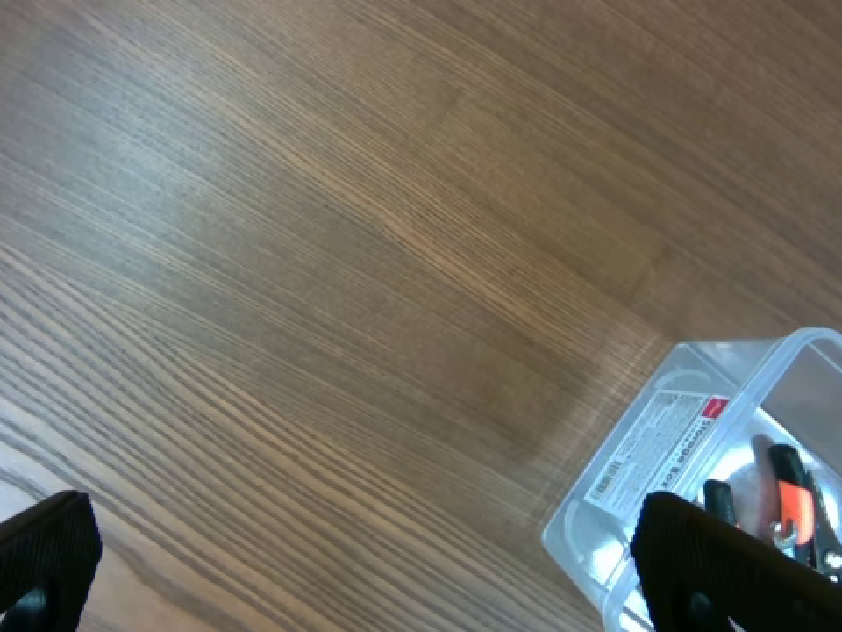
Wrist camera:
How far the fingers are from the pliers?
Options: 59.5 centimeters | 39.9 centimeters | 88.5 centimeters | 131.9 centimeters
39.9 centimeters
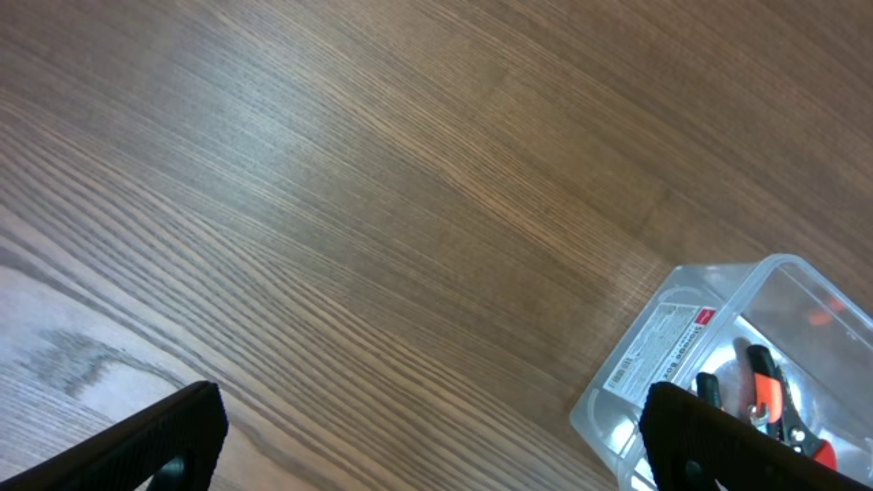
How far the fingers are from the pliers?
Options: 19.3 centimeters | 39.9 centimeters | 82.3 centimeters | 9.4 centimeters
39.9 centimeters
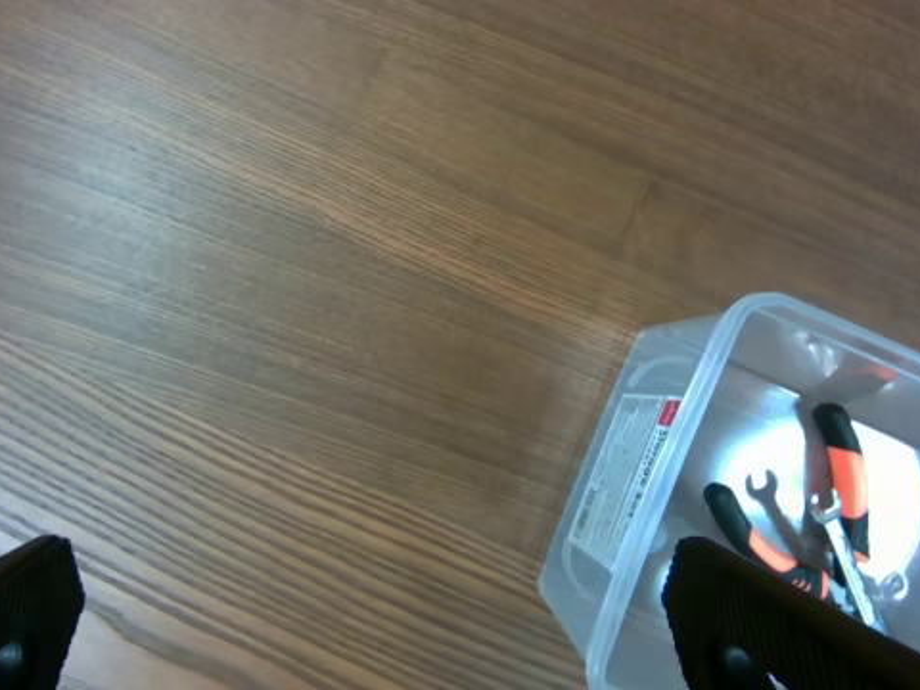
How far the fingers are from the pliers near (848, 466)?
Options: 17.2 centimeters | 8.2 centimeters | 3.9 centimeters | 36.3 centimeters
36.3 centimeters
